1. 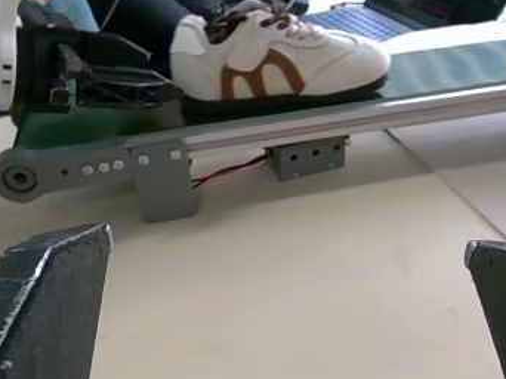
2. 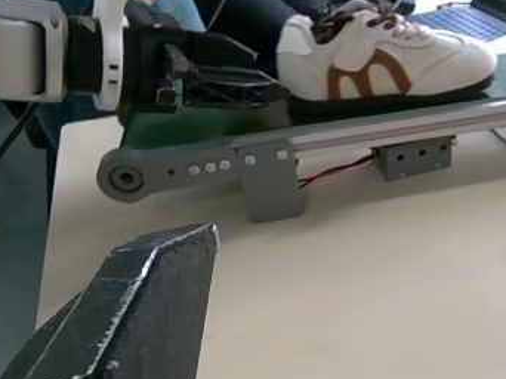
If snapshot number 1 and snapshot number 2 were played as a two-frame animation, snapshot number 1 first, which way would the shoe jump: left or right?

right

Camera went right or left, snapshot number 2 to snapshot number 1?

right

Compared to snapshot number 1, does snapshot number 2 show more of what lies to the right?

no

